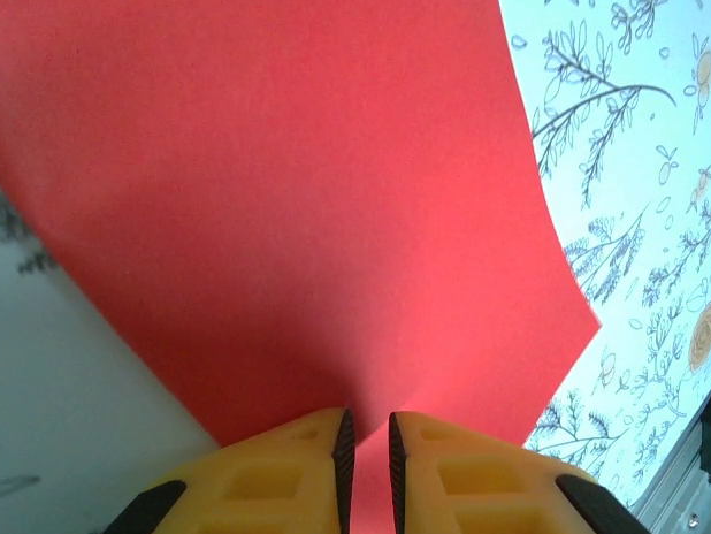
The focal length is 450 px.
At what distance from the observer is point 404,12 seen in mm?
81

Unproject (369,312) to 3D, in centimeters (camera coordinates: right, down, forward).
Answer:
(0.3, 0.9, 9.0)

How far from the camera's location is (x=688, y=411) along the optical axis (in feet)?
0.797

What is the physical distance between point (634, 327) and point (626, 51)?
10.3 centimetres

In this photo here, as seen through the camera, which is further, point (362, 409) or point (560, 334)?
point (560, 334)

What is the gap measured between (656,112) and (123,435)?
17.7 cm

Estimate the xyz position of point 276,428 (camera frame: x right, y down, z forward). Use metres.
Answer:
(-0.014, 0.029, 0.081)

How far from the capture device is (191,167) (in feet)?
0.213

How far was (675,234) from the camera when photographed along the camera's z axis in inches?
7.07

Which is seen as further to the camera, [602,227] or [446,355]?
[602,227]

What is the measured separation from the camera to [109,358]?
0.065 m

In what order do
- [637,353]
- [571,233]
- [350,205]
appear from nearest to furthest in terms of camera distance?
[350,205]
[571,233]
[637,353]

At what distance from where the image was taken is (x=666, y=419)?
0.222 meters

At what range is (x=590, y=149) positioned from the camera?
0.129 meters

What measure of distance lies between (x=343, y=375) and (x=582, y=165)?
94mm

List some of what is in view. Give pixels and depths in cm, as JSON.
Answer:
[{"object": "red paper", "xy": [336, 197], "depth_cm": 8.0}]

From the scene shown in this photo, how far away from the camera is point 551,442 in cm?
15.3

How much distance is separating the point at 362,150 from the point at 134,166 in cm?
3.8
